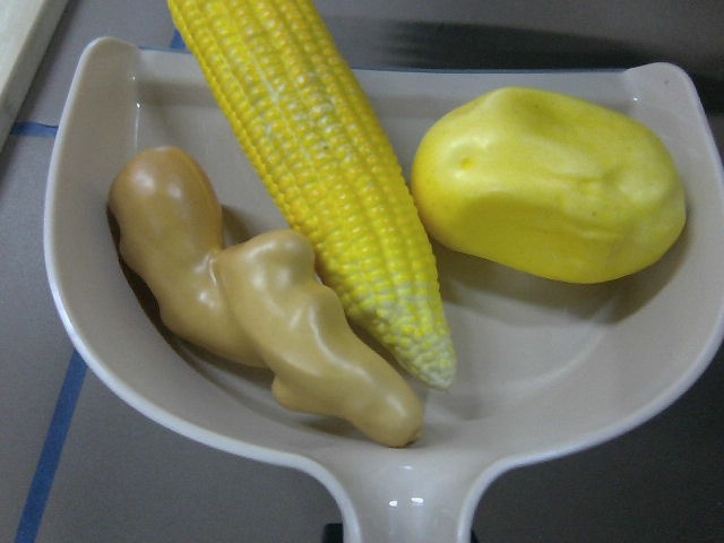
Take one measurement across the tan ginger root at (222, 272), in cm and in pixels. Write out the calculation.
Real span ≈ 13.0 cm
Opposite edges: (109, 192), (422, 415)
Span in pixels = √((422 - 109)² + (415 - 192)²) = 384 px
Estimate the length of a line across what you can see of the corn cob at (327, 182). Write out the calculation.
Real span ≈ 4.5 cm
Opposite edges: (280, 209), (391, 146)
Span in pixels = √((391 - 280)² + (209 - 146)²) = 128 px
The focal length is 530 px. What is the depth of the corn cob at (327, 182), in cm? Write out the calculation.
Depth = focal length · real span / span in pixels = 530 · 4.5 / 128 = 18.6 cm
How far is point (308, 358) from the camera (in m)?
0.153
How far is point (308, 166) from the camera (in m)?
0.182
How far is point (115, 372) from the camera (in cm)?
14.5
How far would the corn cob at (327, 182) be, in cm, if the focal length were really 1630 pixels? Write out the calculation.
Depth = focal length · real span / span in pixels = 1630 · 4.5 / 128 = 57.3 cm
